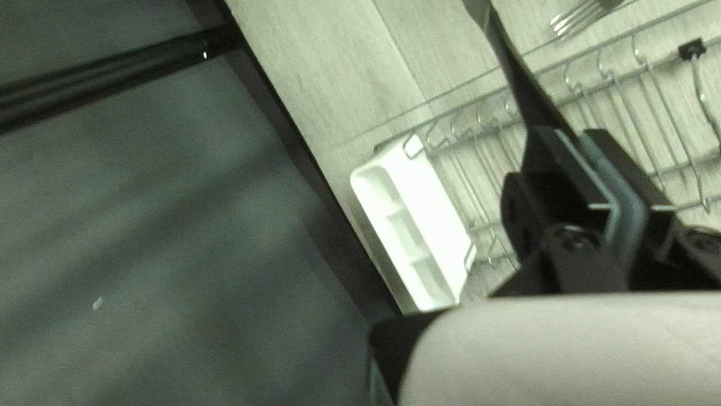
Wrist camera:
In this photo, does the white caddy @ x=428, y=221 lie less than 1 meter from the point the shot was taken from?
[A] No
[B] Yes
[B] Yes

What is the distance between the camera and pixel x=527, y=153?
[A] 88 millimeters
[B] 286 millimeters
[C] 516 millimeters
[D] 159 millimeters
[D] 159 millimeters

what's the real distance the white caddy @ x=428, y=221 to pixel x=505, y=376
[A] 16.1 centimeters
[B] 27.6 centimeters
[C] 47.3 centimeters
[C] 47.3 centimeters

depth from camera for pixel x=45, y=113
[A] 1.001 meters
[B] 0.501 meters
[B] 0.501 meters

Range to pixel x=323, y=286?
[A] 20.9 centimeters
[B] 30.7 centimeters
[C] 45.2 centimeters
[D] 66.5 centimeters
[D] 66.5 centimeters

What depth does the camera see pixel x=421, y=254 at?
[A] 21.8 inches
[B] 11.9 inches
[A] 21.8 inches

